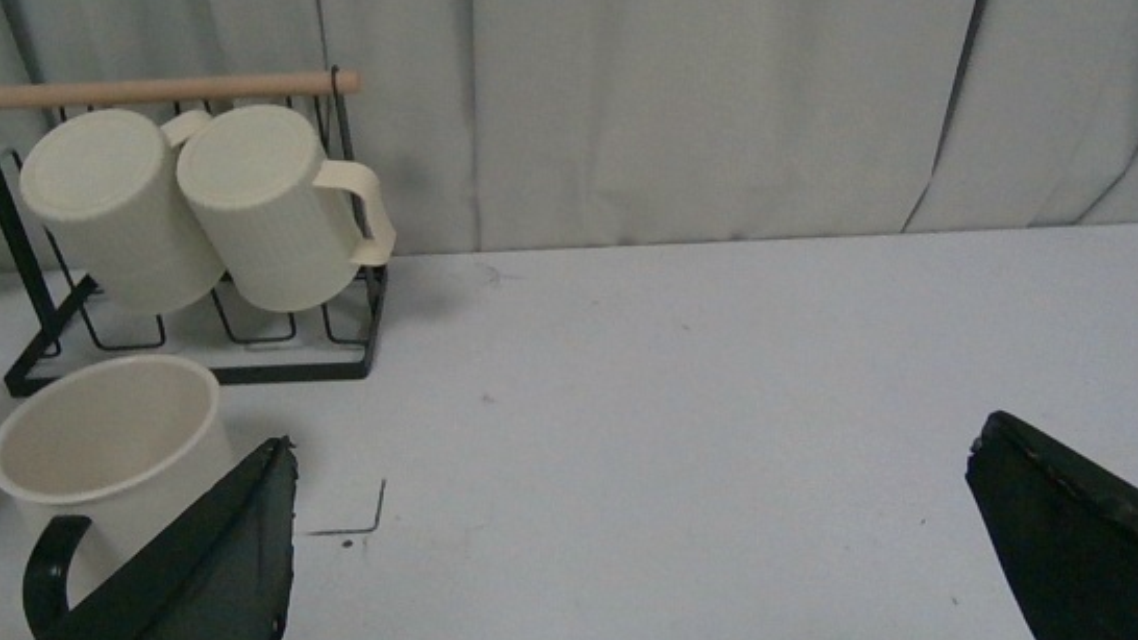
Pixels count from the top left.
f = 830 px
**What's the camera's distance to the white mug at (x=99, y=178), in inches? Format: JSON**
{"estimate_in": 16.8}

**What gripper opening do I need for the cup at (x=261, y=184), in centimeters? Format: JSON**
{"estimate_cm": 8.5}

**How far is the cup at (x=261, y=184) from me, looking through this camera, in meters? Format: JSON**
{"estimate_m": 0.427}

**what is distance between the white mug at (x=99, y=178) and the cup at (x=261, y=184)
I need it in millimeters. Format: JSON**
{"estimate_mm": 85}

